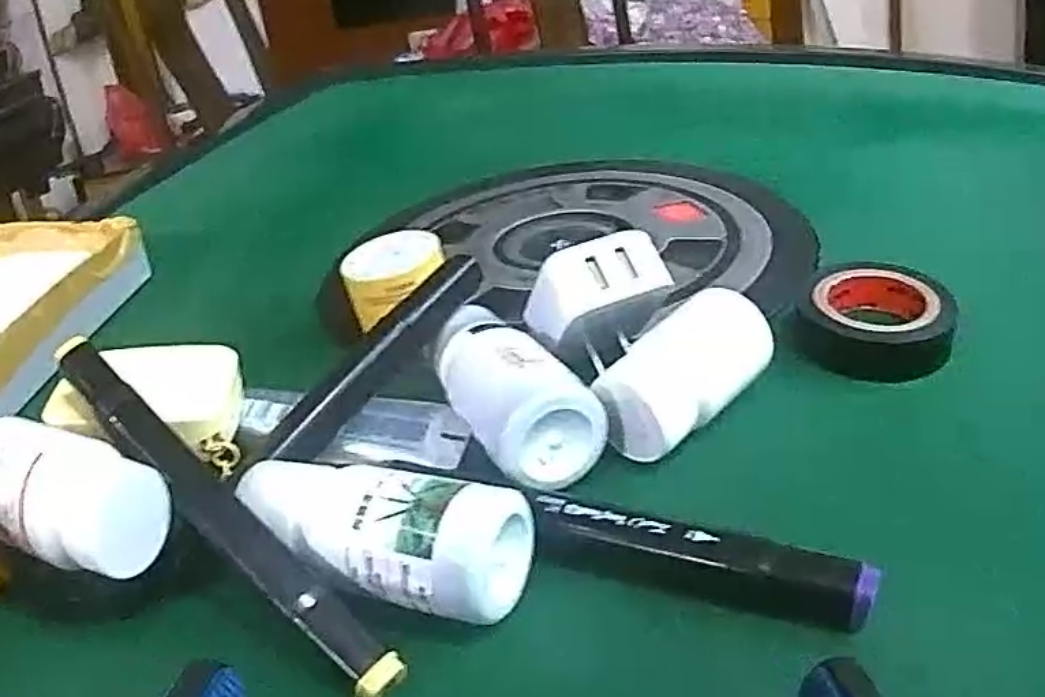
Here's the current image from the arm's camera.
If your gaze crosses the photo side to side and lands on the white charger earlier than the yellow cap at <381, 678>, which edge is it heading toward, right or left?
A: left
B: right
-> A
Sliding the green-labelled bottle at <400, 534> straight sideways in the image until it meets the white charger, which direction would it travel: right or left?
A: left
B: right
-> B
Which edge should a side-to-side scan start from, right or left, if the black tape roll is meant to come after the yellow cap at <381, 678>?
A: left
B: right
-> A
In top-left-origin pixel coordinates, would checking whether the y of the white charger exceeds the y of the green-labelled bottle at <400, 534> return true?
A: yes
B: no
-> B
